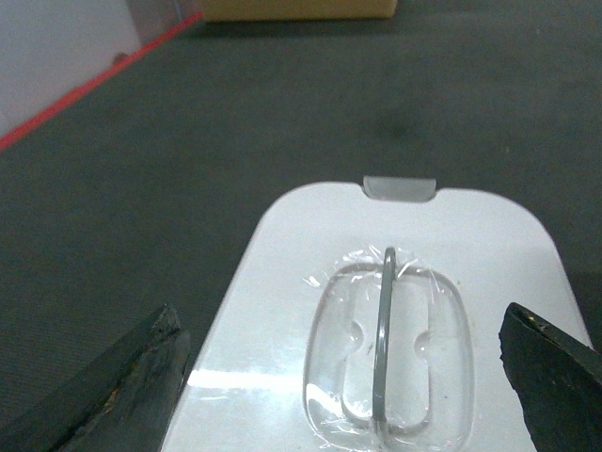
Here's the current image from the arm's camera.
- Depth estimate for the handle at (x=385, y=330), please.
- 0.239 meters.
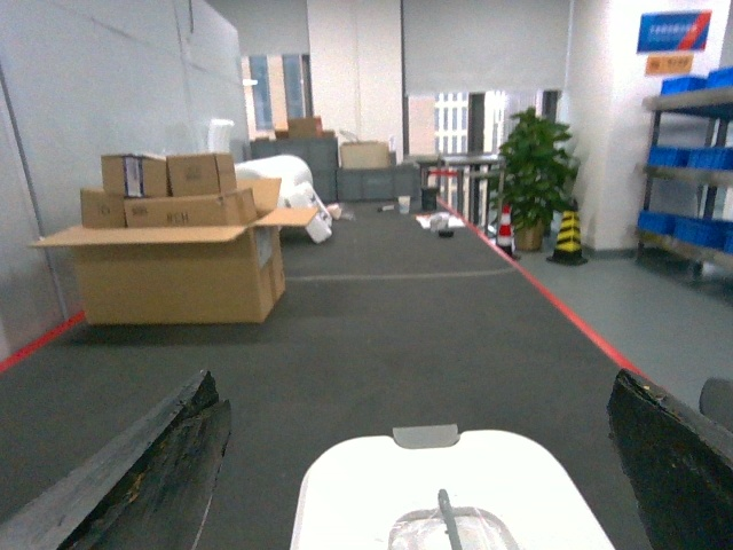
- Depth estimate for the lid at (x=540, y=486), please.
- 0.390 meters.
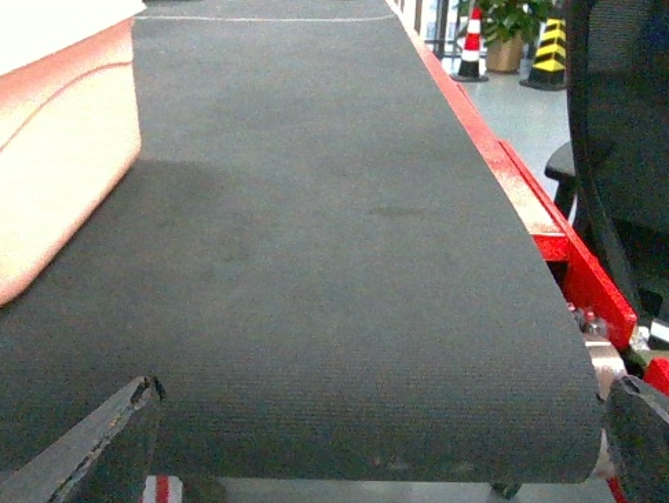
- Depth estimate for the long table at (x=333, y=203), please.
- 0.462 meters.
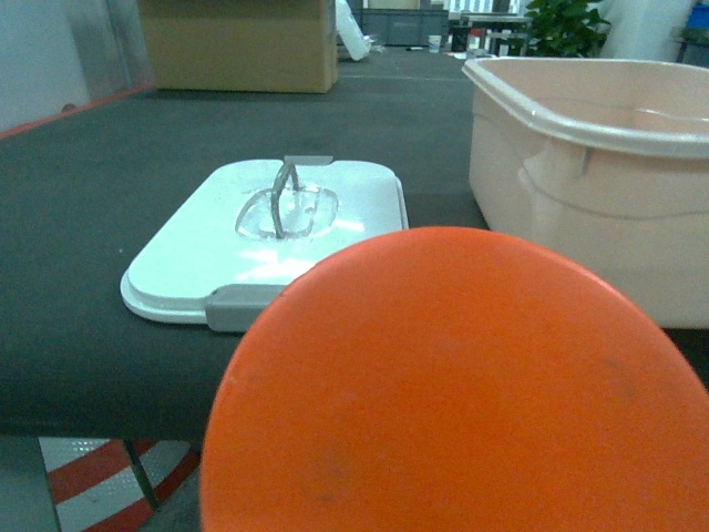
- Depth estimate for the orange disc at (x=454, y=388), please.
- 0.068 meters.
